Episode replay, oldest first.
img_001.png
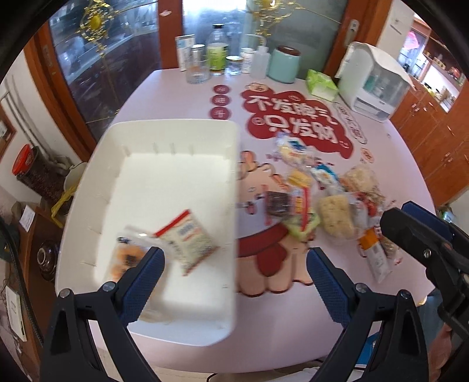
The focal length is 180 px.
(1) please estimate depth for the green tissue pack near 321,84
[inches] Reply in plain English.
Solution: The estimated depth of the green tissue pack near 321,84 from the camera is 18.7 inches.
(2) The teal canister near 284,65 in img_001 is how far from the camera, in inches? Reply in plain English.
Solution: The teal canister near 284,65 in img_001 lies at roughly 18.5 inches from the camera.
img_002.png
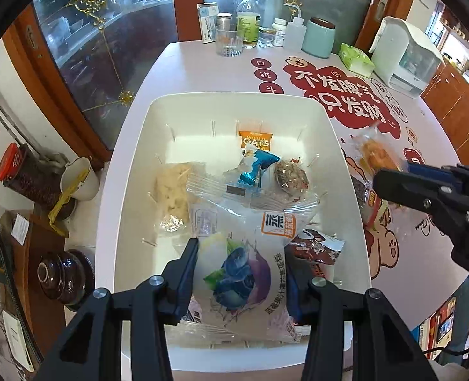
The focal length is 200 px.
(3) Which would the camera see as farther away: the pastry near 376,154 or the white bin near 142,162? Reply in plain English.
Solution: In this photo, of the pastry near 376,154 and the white bin near 142,162, the more distant one is the white bin.
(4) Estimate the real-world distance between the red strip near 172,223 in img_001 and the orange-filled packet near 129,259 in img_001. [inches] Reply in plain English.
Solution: Between the red strip near 172,223 in img_001 and the orange-filled packet near 129,259 in img_001, the distance is 3.5 inches.
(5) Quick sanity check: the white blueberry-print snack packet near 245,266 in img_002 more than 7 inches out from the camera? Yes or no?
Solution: no
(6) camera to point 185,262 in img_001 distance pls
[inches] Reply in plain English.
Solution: The camera's distance to point 185,262 in img_001 comes out to 9.2 inches.
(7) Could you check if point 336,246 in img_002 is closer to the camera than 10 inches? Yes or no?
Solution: yes
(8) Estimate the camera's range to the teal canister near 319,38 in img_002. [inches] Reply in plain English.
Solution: The teal canister near 319,38 in img_002 lies at roughly 17.0 inches from the camera.
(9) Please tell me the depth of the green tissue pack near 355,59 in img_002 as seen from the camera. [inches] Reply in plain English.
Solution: The z-distance from the camera to the green tissue pack near 355,59 in img_002 is 17.2 inches.
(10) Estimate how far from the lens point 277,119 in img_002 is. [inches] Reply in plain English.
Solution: The camera sees point 277,119 in img_002 at a depth of 11.0 inches.
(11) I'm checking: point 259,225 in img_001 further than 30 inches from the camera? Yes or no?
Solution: no
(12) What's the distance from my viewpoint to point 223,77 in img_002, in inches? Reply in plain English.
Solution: Point 223,77 in img_002 appears at a camera distance of 15.6 inches.
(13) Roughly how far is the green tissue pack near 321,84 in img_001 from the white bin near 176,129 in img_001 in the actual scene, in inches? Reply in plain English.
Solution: The direct distance between the green tissue pack near 321,84 in img_001 and the white bin near 176,129 in img_001 works out to 20.7 inches.
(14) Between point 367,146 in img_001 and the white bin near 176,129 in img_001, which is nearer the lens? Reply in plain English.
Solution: Checking the white bin near 176,129 in img_001 against point 367,146 in img_001, the one with less depth is the white bin near 176,129 in img_001.
